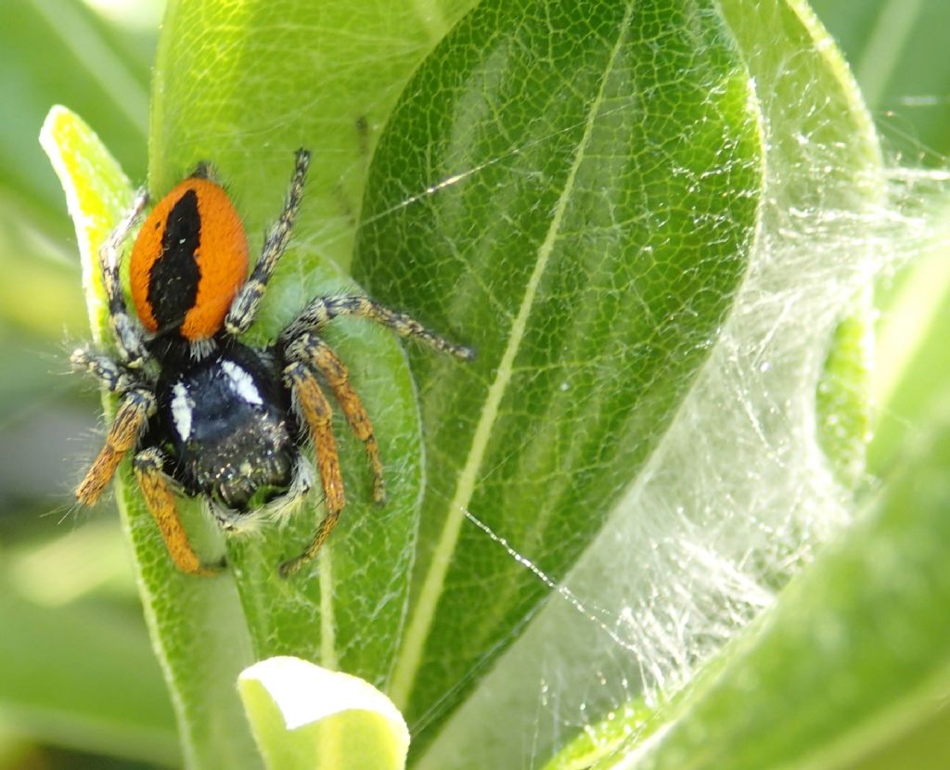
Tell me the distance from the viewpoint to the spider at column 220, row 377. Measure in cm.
4.5 centimetres.

